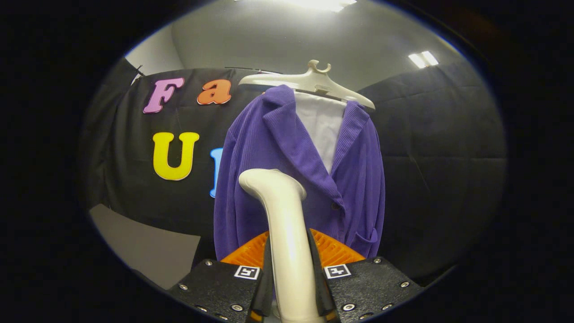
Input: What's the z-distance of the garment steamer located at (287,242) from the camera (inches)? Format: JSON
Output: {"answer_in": 3.9}
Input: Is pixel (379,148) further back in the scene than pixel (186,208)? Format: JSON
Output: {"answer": false}
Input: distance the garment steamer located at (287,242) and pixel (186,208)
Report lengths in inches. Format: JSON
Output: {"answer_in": 31.5}
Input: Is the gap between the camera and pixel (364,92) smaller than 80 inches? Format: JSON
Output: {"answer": true}
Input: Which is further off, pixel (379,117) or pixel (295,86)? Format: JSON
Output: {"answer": "pixel (379,117)"}
